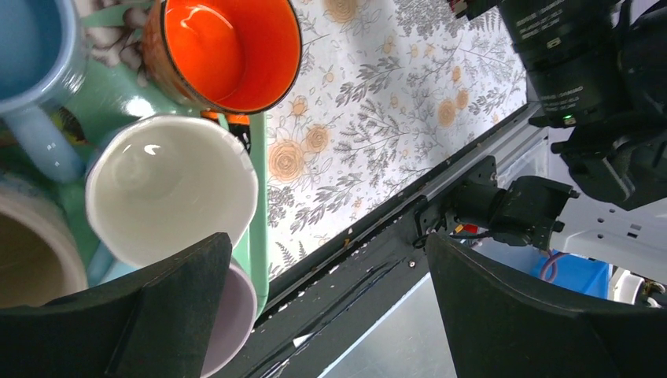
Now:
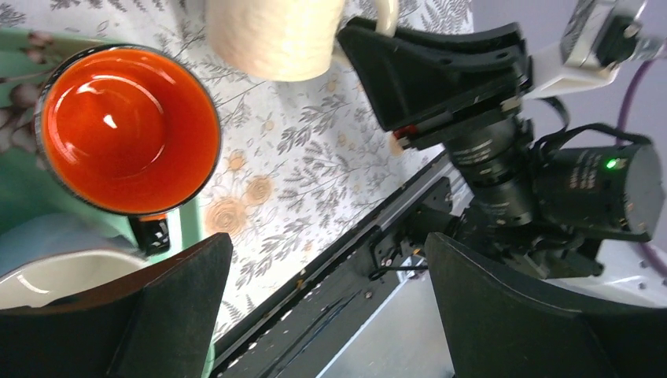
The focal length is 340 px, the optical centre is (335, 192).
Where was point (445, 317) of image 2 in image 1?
on the gripper
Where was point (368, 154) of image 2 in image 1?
[418, 121]
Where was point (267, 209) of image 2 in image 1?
[323, 158]
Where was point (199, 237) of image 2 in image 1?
[264, 171]
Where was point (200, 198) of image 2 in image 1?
[266, 137]
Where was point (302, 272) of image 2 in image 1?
[350, 230]
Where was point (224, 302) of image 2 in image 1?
[279, 244]
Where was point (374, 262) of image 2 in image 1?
[419, 231]
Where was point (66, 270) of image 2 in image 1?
[151, 182]
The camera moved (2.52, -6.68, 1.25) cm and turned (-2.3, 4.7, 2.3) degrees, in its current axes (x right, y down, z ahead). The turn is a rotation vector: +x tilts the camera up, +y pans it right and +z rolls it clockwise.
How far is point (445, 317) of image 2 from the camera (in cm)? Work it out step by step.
Same point in image 1: it moves with the camera, so can't triangulate
Depth ≈ 12.3 cm
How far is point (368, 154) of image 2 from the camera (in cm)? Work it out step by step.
Same point in image 1: (418, 121)
Lens distortion: small
Without the rotation = (418, 121) rotated by (2.3, -4.7, -2.3) degrees = (386, 105)
Disparity in y = 105 - 154 = -49 px
Pixels from centre = 105 - 192 = -87 px
Depth = (focal length × move down - pixels from centre × move ahead) / disparity = (340 × (-6.68) - (-87) × 1.25) / (-49) = (-2271.2 - (-108.75)) / (-49) = -2162.45 / (-49) = 44.1 cm
